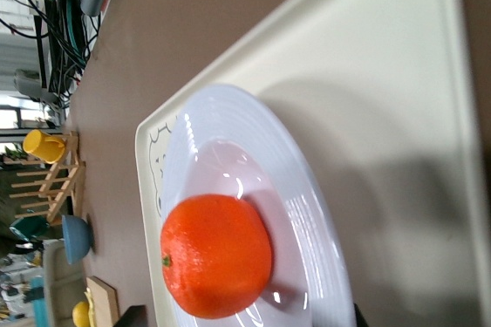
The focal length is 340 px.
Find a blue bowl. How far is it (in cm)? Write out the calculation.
Position in the image: (77, 231)
Opposite edges: (75, 216), (80, 259)
Span in pixels = √((80 - 75)² + (259 - 216)²) = 43 px
Real span ≈ 11.3 cm
Depth = focal length × real span / span in pixels = 340 × 11.3 / 43 = 89.3 cm
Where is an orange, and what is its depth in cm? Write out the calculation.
Position in the image: (216, 250)
Opposite edges: (216, 194), (216, 317)
Span in pixels = 317 - 194 = 123 px
Real span ≈ 6.6 cm
Depth = focal length × real span / span in pixels = 340 × 6.6 / 123 = 18.2 cm
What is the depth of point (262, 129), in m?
0.140
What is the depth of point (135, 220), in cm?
50.6
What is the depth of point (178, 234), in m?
0.175
